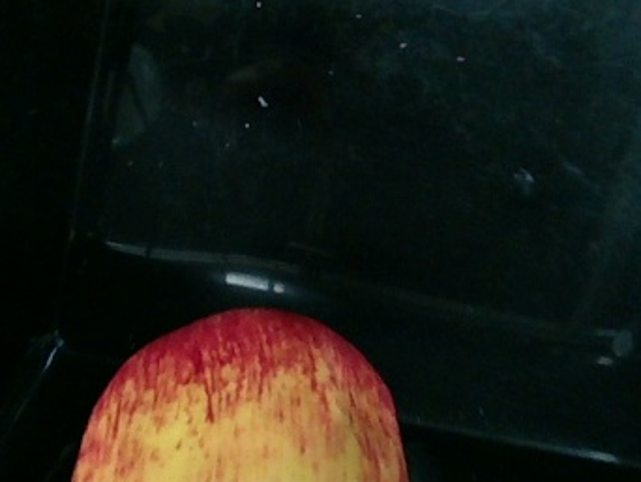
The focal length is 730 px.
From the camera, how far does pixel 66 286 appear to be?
265 millimetres

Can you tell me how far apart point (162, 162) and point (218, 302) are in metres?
0.059

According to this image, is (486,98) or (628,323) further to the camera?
(628,323)

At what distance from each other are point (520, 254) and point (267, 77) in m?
0.114

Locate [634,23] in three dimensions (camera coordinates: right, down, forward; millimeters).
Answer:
(102, -71, 234)

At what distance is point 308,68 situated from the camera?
23.5cm

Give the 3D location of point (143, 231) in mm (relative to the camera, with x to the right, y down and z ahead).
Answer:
(-63, -4, 258)

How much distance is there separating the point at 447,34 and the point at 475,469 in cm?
17.1

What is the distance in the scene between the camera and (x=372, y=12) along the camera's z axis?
0.748 ft

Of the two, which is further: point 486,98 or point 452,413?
point 452,413

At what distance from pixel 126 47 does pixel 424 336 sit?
154mm

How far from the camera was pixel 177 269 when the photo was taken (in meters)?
0.266

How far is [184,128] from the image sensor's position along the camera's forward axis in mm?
242

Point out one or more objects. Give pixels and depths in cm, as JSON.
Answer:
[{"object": "apple", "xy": [235, 466], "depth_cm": 12.3}]

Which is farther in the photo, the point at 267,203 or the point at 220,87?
the point at 267,203

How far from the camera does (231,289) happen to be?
0.890 ft

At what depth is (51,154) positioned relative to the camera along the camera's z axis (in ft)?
0.698

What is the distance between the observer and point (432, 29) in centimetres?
23.2
